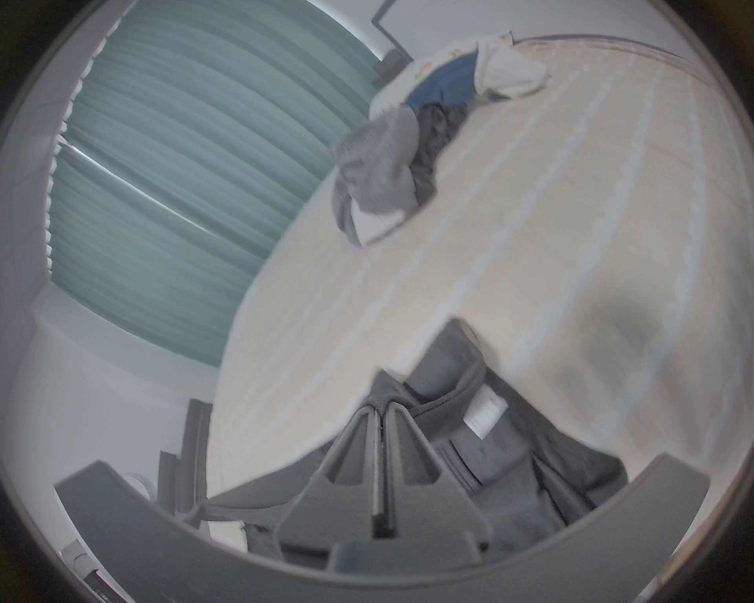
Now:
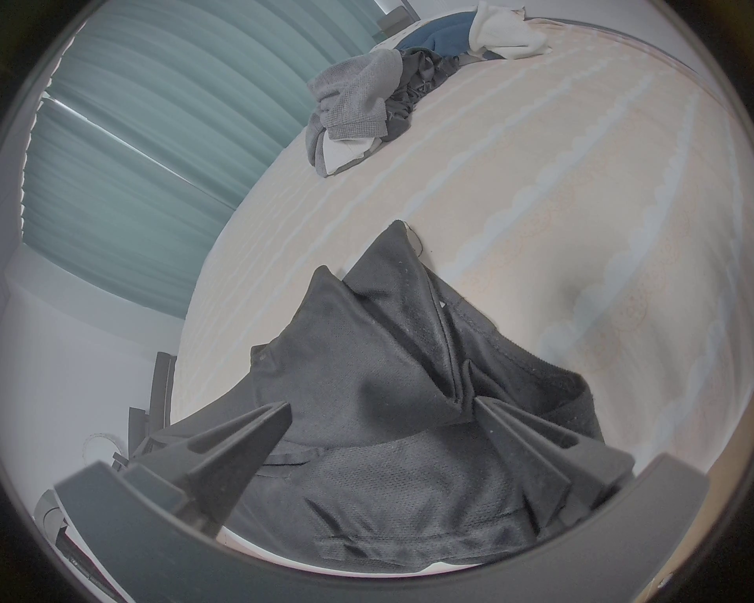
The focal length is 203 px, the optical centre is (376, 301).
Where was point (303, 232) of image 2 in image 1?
[345, 308]
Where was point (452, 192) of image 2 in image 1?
[498, 278]
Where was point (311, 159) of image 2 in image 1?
[341, 226]
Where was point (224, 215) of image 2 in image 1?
[253, 270]
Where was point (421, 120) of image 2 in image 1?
[446, 185]
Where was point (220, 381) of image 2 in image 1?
[269, 447]
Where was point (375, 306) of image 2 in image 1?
[439, 409]
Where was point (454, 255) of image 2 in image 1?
[510, 351]
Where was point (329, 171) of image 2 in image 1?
[362, 242]
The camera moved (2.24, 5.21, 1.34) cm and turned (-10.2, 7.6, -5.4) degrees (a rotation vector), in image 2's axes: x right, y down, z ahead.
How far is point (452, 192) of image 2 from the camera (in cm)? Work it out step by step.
In image 1: (498, 278)
Lens distortion: too large to triangulate
Depth by eye: about 15.3 cm
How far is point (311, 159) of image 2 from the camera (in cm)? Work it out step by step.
In image 1: (341, 226)
Lens distortion: too large to triangulate
Depth by eye: about 34.0 cm
